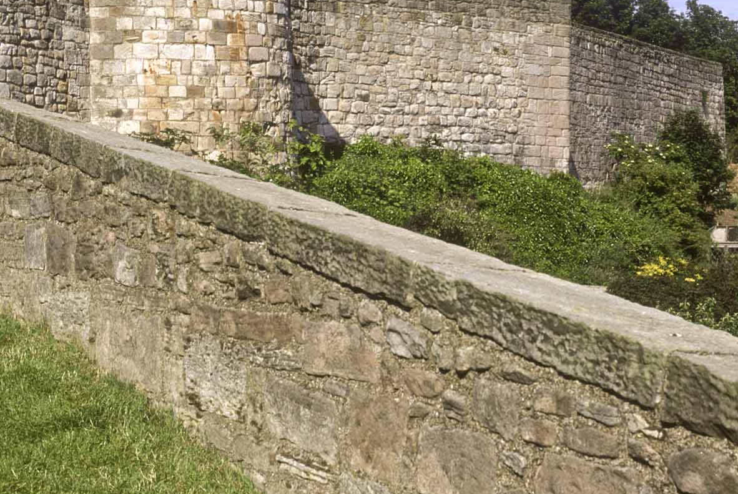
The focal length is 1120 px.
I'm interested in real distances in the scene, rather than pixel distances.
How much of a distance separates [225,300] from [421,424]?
3.79 ft

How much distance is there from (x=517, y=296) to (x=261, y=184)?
6.19ft

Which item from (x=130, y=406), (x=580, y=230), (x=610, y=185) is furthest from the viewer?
(x=610, y=185)

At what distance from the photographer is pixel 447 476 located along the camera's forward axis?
11.4 feet

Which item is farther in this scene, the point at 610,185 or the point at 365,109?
the point at 610,185

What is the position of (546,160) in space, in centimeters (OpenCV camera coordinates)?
(297, -146, 1860)

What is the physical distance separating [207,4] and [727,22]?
48.6 meters

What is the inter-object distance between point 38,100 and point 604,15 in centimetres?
4229

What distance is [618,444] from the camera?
299 centimetres

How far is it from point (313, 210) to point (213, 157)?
8.13 meters

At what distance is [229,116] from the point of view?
12.5 m

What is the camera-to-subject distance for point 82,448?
430 centimetres

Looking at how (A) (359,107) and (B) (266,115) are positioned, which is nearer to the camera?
(B) (266,115)

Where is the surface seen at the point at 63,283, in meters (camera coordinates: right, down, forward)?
(-1.44, 0.17, 5.39)

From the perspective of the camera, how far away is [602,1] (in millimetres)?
50466

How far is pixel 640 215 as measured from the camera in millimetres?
19203

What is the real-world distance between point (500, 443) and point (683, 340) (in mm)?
644

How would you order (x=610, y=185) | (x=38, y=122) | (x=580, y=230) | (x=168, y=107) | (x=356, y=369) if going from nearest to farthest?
(x=356, y=369) < (x=38, y=122) < (x=168, y=107) < (x=580, y=230) < (x=610, y=185)

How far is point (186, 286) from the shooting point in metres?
4.61

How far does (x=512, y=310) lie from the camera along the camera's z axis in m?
3.28

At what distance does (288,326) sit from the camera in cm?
413

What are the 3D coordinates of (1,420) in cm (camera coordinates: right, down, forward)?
(-143, 68, 449)
